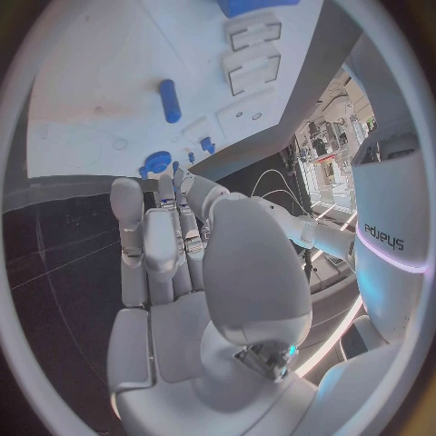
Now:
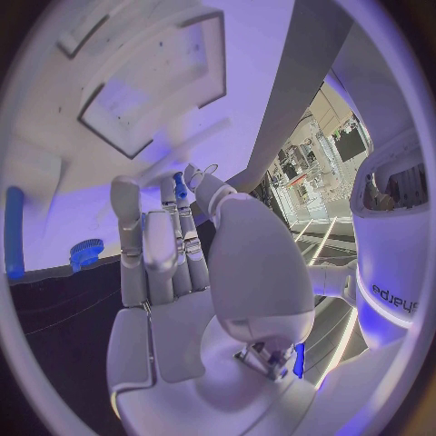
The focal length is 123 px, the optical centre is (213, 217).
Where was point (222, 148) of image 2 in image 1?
[266, 103]
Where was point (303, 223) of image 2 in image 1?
[326, 206]
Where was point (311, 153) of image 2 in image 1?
[343, 135]
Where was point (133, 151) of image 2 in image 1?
[235, 91]
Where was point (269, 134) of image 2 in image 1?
[297, 101]
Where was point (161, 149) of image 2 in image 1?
[238, 95]
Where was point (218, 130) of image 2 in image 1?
[266, 92]
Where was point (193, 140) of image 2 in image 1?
[254, 95]
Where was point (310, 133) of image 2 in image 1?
[344, 113]
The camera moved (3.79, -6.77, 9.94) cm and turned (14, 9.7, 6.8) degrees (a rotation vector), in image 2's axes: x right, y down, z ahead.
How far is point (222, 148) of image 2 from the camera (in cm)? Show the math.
In image 1: (266, 103)
Lens distortion: too large to triangulate
Estimated depth ≈ 14.5 cm
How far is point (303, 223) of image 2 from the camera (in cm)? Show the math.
In image 1: (326, 206)
Lens distortion: too large to triangulate
Estimated depth ≈ 356.4 cm
